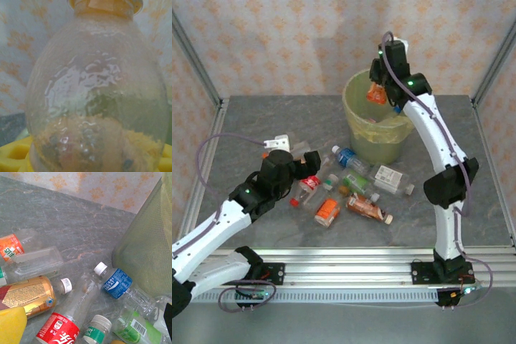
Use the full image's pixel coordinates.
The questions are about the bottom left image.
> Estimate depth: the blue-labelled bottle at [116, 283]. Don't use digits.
twelve inches
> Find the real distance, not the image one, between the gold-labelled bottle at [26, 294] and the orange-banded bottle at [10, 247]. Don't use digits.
four inches
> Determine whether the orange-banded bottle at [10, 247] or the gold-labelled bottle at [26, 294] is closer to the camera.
the gold-labelled bottle
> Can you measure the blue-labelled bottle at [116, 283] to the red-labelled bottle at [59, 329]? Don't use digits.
six inches
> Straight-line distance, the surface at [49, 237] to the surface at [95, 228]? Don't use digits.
six inches
